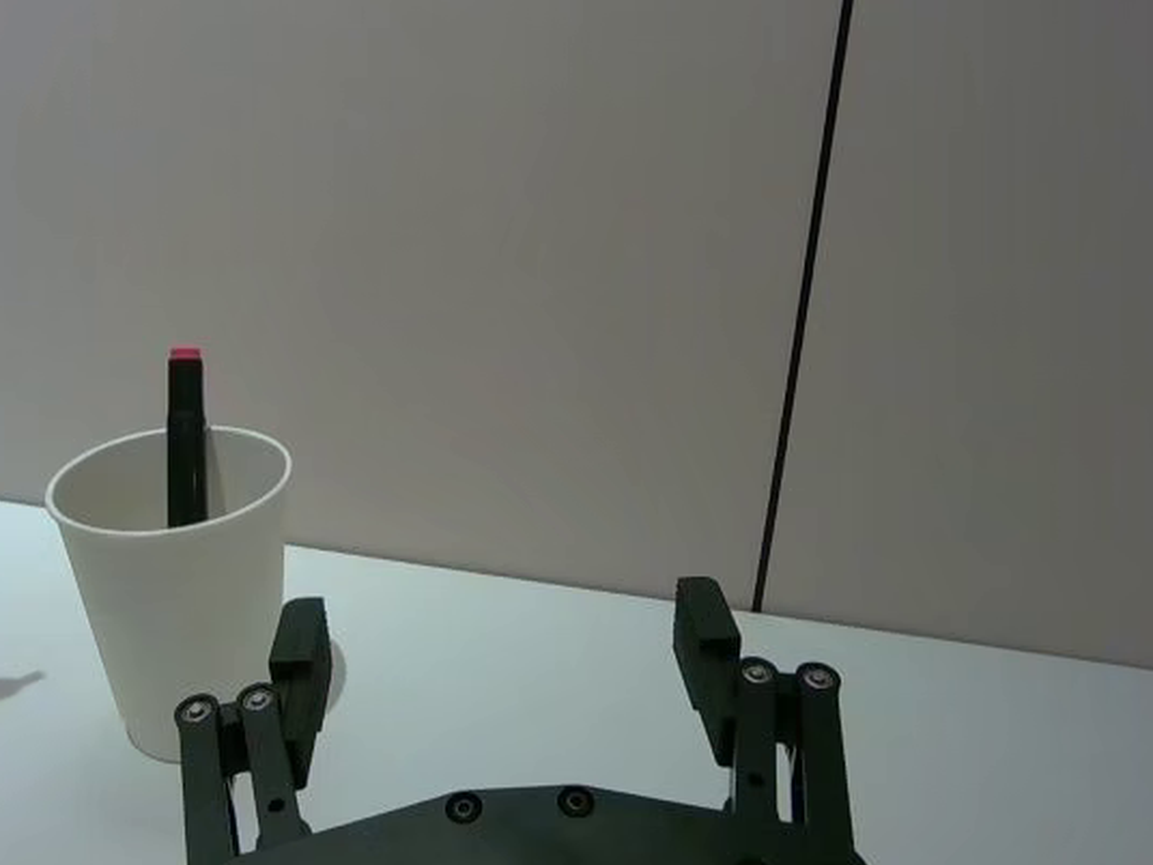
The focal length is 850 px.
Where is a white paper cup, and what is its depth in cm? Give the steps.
Location: (181, 601)
Edges: (89, 620), (281, 552)
Apparent size = √((281 − 89)² + (620 − 552)²) = 204 px
True size ≈ 7.2 cm
Depth = focal length × true size ÷ apparent size = 850 × 7.2 ÷ 204 = 30.0 cm
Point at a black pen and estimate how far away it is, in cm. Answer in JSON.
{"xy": [188, 476], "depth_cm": 34.9}
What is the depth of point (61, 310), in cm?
47.8
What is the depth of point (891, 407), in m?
0.387
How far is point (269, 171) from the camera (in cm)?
41.9
